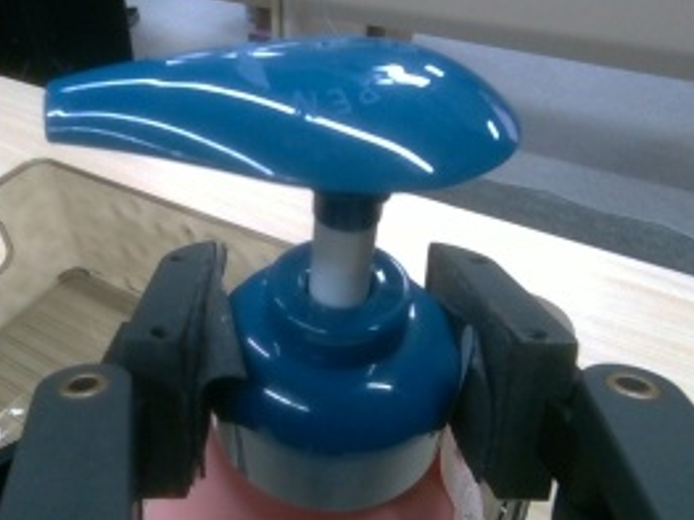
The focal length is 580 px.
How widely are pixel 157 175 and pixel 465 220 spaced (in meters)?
0.219

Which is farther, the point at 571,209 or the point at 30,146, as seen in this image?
the point at 571,209

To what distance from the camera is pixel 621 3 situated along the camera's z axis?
4.477 ft

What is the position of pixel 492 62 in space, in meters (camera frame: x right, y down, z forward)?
(0.546, -0.759, 2.271)

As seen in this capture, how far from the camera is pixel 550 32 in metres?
1.453

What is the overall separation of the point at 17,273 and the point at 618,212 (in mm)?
1581

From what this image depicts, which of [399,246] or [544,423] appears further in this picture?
[399,246]

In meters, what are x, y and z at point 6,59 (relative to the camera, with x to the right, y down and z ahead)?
(-0.801, -0.475, 1.245)

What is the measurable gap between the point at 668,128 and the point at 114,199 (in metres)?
2.033

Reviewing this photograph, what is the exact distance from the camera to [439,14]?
59.96 inches

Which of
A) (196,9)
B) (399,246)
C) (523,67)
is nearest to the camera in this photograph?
(399,246)

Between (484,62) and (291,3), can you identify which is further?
(484,62)

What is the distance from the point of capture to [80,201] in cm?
28.6

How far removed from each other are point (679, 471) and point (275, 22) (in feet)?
5.942

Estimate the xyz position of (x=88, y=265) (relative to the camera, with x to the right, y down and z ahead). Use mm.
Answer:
(-151, 3, 319)

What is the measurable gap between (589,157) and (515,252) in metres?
1.569

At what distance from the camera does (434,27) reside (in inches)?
61.05

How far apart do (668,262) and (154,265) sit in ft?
4.736

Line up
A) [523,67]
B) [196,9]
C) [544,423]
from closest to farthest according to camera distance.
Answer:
[544,423] → [523,67] → [196,9]

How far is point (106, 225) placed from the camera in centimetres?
29.0

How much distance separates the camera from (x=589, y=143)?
1.844m

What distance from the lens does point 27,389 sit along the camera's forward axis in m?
0.262

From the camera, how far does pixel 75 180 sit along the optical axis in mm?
277
